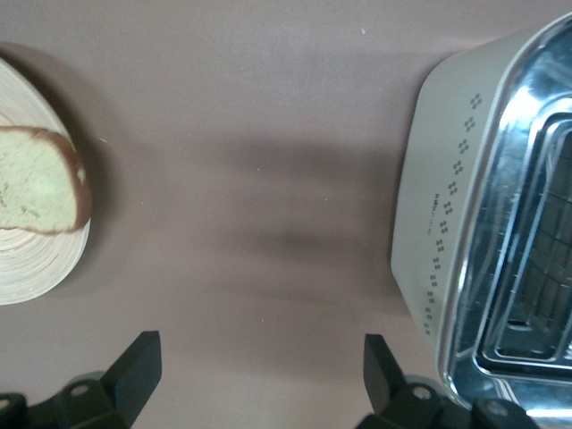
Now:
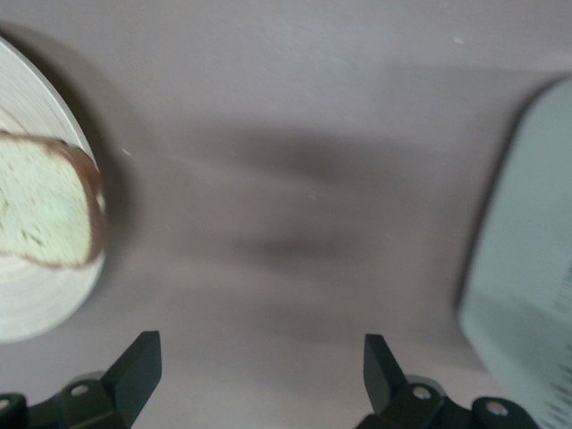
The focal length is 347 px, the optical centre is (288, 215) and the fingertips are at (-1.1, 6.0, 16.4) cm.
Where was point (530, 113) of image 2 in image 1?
[425, 87]
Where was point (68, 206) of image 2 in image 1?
[55, 182]
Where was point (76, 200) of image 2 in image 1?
[60, 176]
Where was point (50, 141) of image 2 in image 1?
[33, 129]
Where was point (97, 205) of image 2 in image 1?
[78, 178]
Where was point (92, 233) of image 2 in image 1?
[78, 202]
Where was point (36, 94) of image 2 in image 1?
[18, 92]
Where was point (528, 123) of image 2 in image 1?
[421, 95]
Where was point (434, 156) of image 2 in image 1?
[356, 129]
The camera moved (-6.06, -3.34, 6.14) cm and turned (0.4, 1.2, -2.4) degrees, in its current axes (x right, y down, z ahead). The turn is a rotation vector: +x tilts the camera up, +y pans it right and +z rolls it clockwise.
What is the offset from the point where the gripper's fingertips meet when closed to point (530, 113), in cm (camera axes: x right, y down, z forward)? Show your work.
Same point in image 1: (425, 87)
Lens distortion: small
With the camera's turn undone = (425, 87) rotated by (-0.4, -1.2, 2.4) degrees = (421, 96)
Disparity in x = 421 - 530 = -109 px
Pixels from centre = 421 - 288 = 133 px
Depth = (focal length * move right - pixels from centre * move ahead) / disparity = (347 * (-6.06) - 133 * 6.14) / (-109) = (-2102.82 - 816.62) / (-109) = -2919.44 / (-109) = 26.8 cm
Right of the camera ≈ 19.0 cm
Down from the camera ≈ -8.1 cm
Offset = (right, down, depth) - fingertips = (19.0, -8.1, 26.8) - (-1.1, 6.0, 16.4) = (20.1, -14.1, 10.4) cm
Would closing now pinch that exact spot? no
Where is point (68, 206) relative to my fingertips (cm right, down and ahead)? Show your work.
Same point in image 1: (55, 182)
Lens distortion: small
With the camera's turn undone = (55, 182) rotated by (-0.4, -1.2, 2.4) degrees = (46, 174)
Disparity in y = 174 - 206 = -32 px
Pixels from centre = 174 - 215 = -41 px
Depth = (focal length * move down - pixels from centre * move ahead) / disparity = (347 * (-3.34) - (-41) * 6.14) / (-32) = (-1158.98 - (-251.74)) / (-32) = -907.24 / (-32) = 28.4 cm
Right of the camera ≈ -18.2 cm
Down from the camera ≈ -0.7 cm
Offset = (right, down, depth) - fingertips = (-18.2, -0.7, 28.4) - (-1.1, 6.0, 16.4) = (-17.1, -6.7, 12.0) cm
Would closing now pinch that exact spot? no
